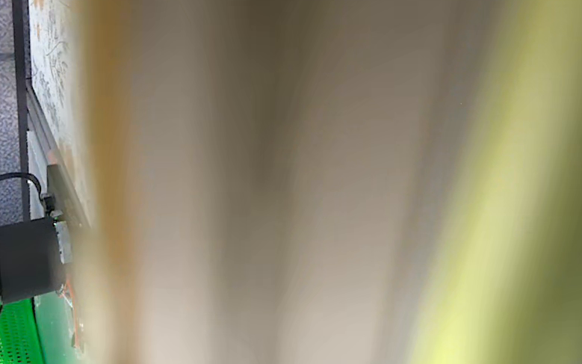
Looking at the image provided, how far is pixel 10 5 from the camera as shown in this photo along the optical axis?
60.5 centimetres

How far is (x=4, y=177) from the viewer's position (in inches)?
27.74

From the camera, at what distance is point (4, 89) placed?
0.652 metres

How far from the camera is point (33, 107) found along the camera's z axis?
582 mm
